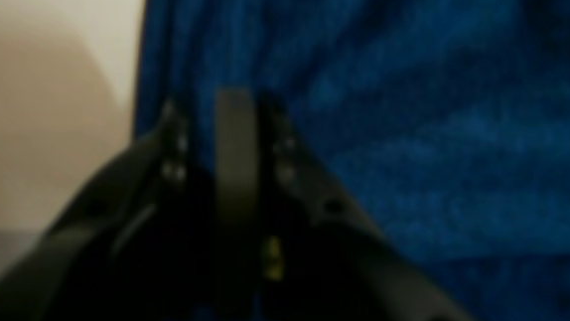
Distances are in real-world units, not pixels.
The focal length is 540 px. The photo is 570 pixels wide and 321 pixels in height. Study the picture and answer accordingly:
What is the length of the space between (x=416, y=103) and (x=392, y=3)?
0.028 metres

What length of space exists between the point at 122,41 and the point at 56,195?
0.050 m

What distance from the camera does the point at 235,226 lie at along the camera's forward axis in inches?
3.82

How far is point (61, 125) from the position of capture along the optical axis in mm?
153

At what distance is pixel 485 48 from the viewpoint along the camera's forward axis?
15.4 cm

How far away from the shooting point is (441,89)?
0.153 metres

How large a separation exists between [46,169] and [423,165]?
10.9 cm

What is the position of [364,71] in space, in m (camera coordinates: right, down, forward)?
(0.021, -0.025, 0.152)

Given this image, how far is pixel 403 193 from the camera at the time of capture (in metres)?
0.155

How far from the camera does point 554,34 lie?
155 mm

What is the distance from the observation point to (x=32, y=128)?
0.154 metres

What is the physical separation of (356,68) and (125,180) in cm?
8.3

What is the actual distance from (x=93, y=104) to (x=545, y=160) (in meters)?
0.127

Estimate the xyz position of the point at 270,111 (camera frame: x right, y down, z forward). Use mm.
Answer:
(-3, -10, 110)

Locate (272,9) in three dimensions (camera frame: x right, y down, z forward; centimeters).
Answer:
(-0.4, -4.2, 15.1)

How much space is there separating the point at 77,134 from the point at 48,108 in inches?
0.47

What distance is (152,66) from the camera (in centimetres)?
15.1

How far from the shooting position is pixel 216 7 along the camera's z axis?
0.150m
